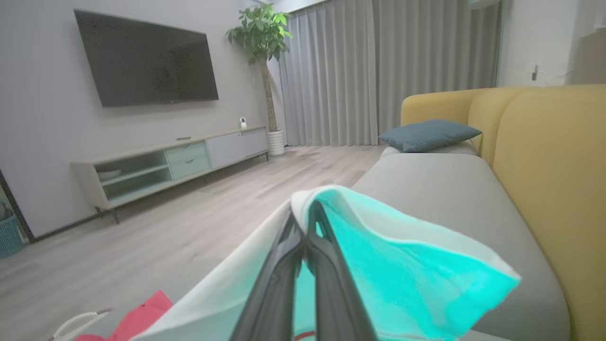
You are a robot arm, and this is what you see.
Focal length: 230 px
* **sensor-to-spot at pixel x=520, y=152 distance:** 0.81m
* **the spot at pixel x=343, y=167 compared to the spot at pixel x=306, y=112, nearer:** The spot at pixel x=343, y=167
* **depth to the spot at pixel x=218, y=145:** 2.51m
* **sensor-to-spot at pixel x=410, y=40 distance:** 2.95m
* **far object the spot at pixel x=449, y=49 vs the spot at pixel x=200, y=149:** The spot at pixel x=449, y=49
